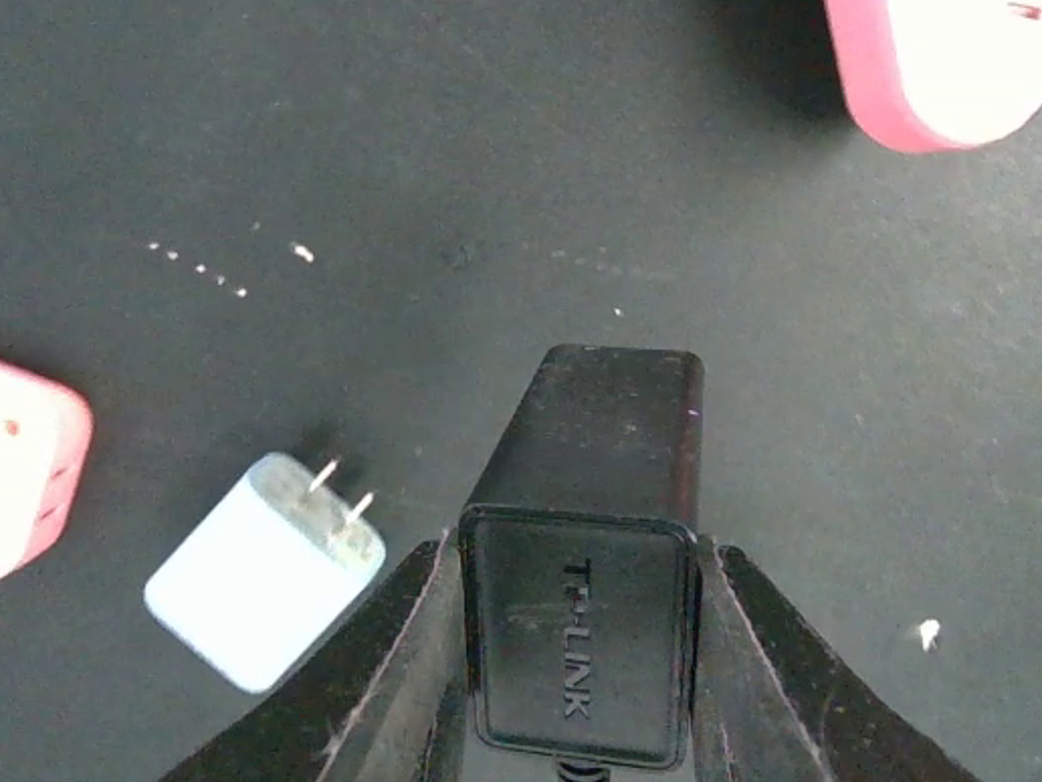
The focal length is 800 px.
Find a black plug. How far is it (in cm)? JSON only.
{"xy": [580, 562], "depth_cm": 9.0}
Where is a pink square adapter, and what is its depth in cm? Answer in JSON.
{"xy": [11, 431], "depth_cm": 20.4}
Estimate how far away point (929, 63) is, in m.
0.148
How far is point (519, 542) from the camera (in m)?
0.091
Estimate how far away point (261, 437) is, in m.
0.219
